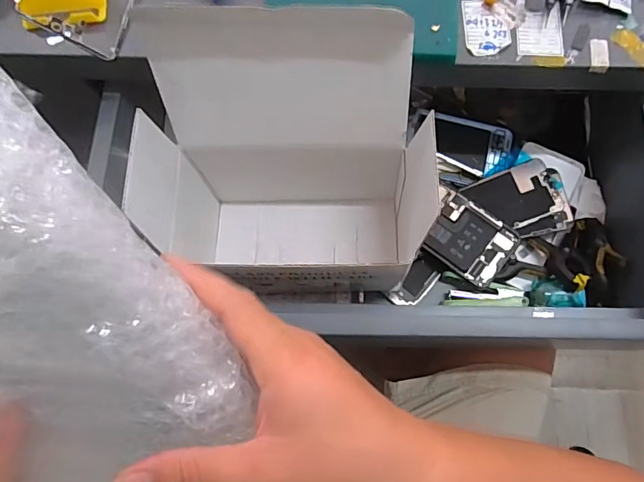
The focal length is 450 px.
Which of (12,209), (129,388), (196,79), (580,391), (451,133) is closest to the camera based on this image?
(12,209)

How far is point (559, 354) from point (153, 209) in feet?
3.109

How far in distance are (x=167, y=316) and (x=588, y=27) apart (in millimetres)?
414

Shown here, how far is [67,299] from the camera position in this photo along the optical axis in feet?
0.657

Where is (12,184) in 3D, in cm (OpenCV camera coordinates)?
(-11.9, -2.2, 19.3)

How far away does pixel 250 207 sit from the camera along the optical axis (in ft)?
1.665

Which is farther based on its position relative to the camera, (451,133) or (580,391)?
(580,391)

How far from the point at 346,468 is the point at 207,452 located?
0.224 feet

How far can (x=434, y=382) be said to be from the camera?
1.727ft

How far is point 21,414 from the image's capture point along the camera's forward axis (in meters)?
0.224

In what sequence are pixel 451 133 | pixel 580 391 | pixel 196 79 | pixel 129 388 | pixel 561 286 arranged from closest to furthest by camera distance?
pixel 129 388, pixel 196 79, pixel 561 286, pixel 451 133, pixel 580 391

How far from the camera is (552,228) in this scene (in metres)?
0.470

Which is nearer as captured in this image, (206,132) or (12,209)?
(12,209)

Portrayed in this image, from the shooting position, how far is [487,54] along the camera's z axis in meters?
0.385

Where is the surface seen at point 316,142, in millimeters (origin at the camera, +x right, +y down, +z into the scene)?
(-2, -84, 392)

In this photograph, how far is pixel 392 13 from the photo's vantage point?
30.9 cm

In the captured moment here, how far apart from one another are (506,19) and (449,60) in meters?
0.073

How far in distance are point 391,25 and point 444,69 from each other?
0.091 m

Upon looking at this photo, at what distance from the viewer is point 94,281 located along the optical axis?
20.6cm

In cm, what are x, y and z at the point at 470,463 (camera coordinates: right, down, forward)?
(8.3, 12.4, 24.3)

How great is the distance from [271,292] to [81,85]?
0.881ft

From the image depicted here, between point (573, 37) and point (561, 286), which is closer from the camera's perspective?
point (573, 37)

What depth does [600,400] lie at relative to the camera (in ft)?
3.033
